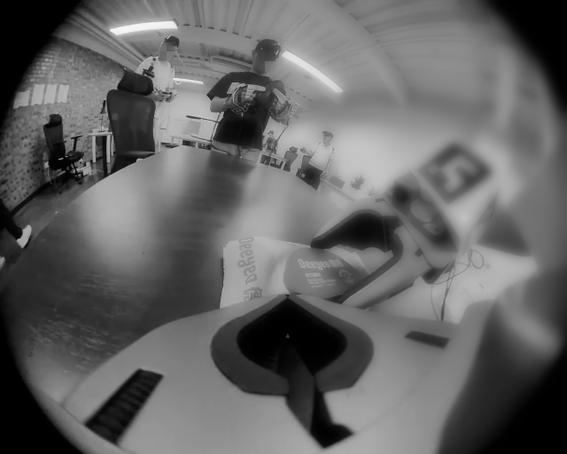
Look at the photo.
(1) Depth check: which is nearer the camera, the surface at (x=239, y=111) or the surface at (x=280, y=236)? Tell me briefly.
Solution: The surface at (x=280, y=236) is the nearer one.
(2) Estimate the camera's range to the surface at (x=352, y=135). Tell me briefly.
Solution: 2.38 m from the camera.
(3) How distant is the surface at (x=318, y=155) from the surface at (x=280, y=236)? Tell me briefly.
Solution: That's roughly 2.73 m.
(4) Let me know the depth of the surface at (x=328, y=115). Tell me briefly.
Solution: Approximately 2.87 m.
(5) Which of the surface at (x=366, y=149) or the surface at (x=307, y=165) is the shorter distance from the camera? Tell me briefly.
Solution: The surface at (x=366, y=149) is nearer.
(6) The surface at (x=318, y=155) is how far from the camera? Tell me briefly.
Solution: Somewhere near 2.45 m.
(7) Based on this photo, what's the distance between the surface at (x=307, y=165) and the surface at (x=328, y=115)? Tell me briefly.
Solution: I get 1.76 m.
